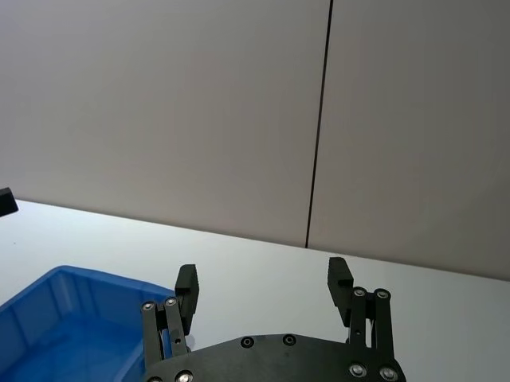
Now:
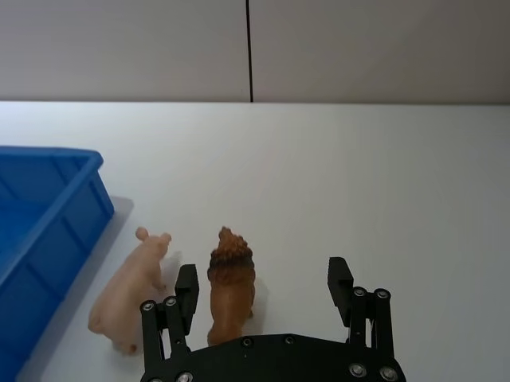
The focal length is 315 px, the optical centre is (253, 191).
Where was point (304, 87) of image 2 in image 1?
[356, 242]
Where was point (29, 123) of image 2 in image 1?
[116, 238]
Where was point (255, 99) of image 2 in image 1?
[310, 245]
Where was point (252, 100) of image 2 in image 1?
[306, 246]
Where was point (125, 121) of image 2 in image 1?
[194, 249]
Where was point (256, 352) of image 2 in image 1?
on the gripper
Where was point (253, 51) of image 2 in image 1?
[314, 207]
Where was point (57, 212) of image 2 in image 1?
[141, 353]
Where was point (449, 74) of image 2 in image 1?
[499, 252]
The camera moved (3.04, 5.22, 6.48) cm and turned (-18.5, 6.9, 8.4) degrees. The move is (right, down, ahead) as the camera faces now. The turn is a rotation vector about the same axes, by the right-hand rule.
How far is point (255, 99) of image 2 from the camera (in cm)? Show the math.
Same point in image 1: (310, 245)
Lens distortion: small
Without the rotation = (310, 245) rotated by (18.5, -6.9, -8.4) degrees = (271, 137)
Shift in y = 137 − 99 = 38 px
Pixels from centre = 137 − 191 = -54 px
Depth = (focal length × move down − pixels from centre × move ahead) ÷ shift = (315 × 5.22 − (-54) × 6.48) ÷ 38 = (1644.3 − (-349.92)) ÷ 38 = 1994.22 ÷ 38 = 52.5 cm
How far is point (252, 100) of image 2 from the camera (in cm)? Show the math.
Same point in image 1: (306, 246)
Lens distortion: small
Without the rotation = (306, 246) rotated by (18.5, -6.9, -8.4) degrees = (267, 138)
Shift in y = 138 − 100 = 38 px
Pixels from centre = 138 − 191 = -53 px
Depth = (focal length × move down − pixels from centre × move ahead) ÷ shift = (315 × 5.22 − (-53) × 6.48) ÷ 38 = (1644.3 − (-343.44)) ÷ 38 = 1987.74 ÷ 38 = 52.3 cm
